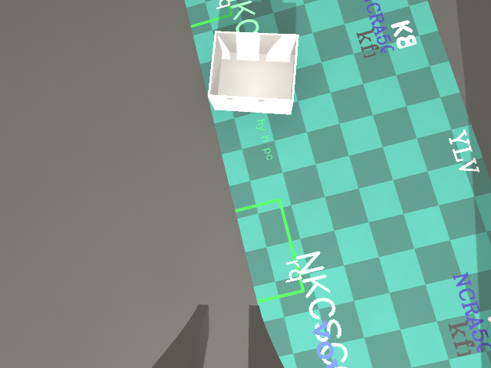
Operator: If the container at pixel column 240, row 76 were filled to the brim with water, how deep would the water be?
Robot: 3.0 cm
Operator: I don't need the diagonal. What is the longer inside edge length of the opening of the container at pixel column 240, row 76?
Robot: 6.6 cm
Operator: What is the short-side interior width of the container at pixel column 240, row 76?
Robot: 5.3 cm
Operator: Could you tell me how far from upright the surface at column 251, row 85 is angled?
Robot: 90 deg
